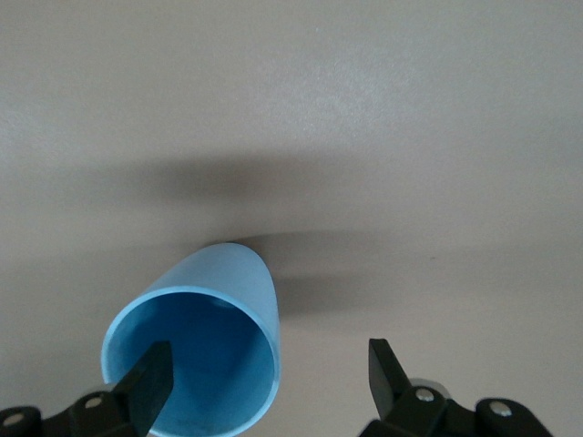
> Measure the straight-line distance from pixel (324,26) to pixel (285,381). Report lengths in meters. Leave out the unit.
0.254
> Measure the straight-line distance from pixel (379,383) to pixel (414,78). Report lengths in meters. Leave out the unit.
0.183
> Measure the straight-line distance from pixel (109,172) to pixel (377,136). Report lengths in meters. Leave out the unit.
0.181
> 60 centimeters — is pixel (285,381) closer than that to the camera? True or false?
true
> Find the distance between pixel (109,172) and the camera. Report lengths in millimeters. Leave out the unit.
237
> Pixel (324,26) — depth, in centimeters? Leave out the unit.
21.6
